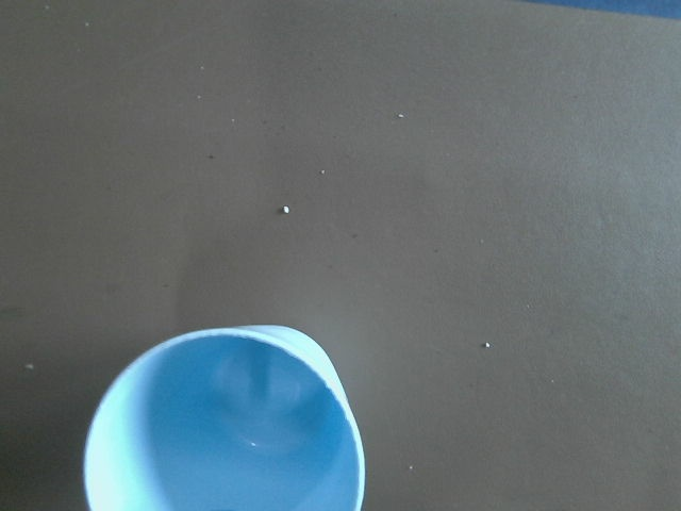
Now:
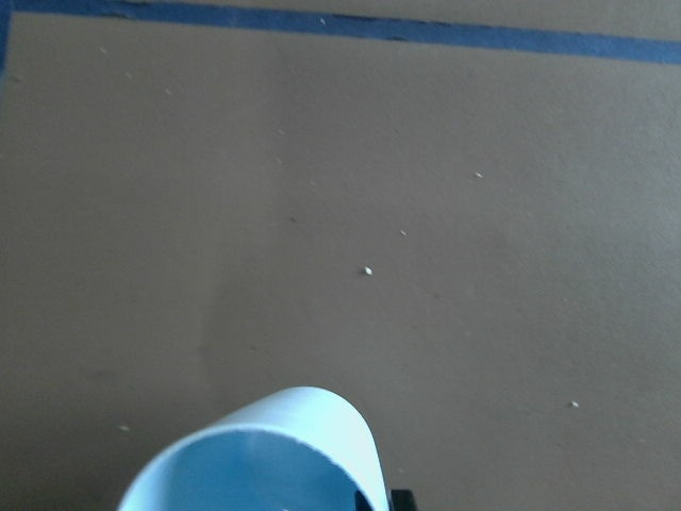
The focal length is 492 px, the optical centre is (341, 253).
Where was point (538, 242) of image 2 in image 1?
[458, 183]
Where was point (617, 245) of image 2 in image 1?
[535, 188]
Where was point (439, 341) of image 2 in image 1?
[357, 280]
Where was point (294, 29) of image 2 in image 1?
out of view
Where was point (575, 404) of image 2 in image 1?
[488, 344]
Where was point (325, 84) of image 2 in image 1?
[248, 18]
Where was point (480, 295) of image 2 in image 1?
[398, 235]
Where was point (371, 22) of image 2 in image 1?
out of view
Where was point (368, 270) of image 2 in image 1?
[286, 210]
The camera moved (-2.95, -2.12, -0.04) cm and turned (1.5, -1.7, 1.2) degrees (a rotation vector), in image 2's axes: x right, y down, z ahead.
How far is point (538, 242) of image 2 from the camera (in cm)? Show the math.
In image 1: (458, 183)
Lens distortion: small
Without the rotation = (458, 183) rotated by (-1.5, 1.7, -1.2) degrees = (472, 193)
Disparity in x = 472 - 538 = -66 px
Pixels from centre = 472 - 341 = 131 px
Depth = (focal length * move right - pixels from centre * move ahead) / disparity = (492 * (-2.95) - 131 * (-0.04)) / (-66) = (-1451.4 - (-5.24)) / (-66) = -1446.16 / (-66) = 21.9 cm
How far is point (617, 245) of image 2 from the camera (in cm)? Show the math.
In image 1: (535, 188)
Lens distortion: small
Without the rotation = (535, 188) rotated by (-1.5, 1.7, -1.2) degrees = (550, 196)
Disparity in x = 550 - 617 = -67 px
Pixels from centre = 550 - 341 = 209 px
Depth = (focal length * move right - pixels from centre * move ahead) / disparity = (492 * (-2.95) - 209 * (-0.04)) / (-67) = (-1451.4 - (-8.36)) / (-67) = -1443.04 / (-67) = 21.5 cm
